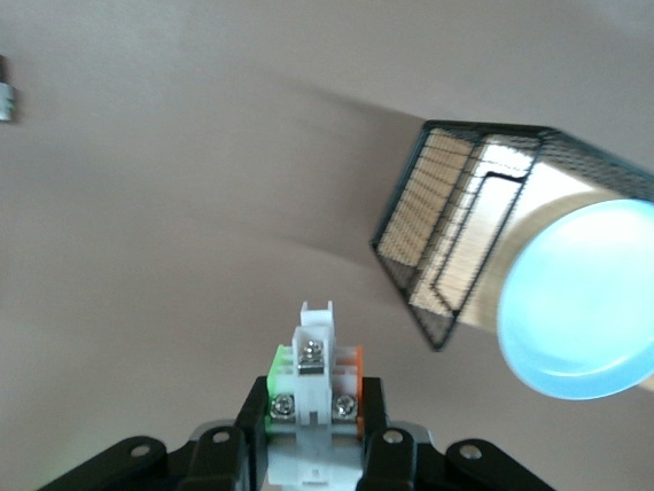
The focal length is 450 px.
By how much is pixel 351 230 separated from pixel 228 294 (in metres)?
0.164

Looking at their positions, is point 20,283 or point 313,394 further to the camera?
point 20,283

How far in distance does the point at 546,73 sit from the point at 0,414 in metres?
0.764

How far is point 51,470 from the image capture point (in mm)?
588

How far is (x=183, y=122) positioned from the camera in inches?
18.74

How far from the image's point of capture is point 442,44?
1.531ft

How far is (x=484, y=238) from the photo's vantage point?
1.200 feet

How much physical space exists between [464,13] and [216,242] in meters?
0.365

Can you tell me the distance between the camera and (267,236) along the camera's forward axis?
515 mm

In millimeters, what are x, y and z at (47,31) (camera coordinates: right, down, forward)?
(-273, -209, 446)

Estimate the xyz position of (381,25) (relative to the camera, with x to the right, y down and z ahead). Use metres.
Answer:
(0.057, -0.228, 0.459)

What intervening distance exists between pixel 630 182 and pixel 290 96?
325 mm

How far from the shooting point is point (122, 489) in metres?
0.100

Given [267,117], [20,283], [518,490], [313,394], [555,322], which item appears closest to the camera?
[518,490]

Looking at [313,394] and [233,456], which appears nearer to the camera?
[233,456]

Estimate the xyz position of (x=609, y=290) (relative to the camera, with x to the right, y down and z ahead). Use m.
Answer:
(0.249, 0.040, 0.378)

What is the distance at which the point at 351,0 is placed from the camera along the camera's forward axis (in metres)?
0.451

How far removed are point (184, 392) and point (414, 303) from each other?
352 mm

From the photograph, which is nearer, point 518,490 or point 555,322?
point 518,490

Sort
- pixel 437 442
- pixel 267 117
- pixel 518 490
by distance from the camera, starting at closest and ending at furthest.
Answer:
pixel 518 490
pixel 267 117
pixel 437 442

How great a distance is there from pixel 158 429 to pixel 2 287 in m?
0.251

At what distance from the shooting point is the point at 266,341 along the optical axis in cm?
55.3

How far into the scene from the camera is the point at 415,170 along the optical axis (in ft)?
1.594
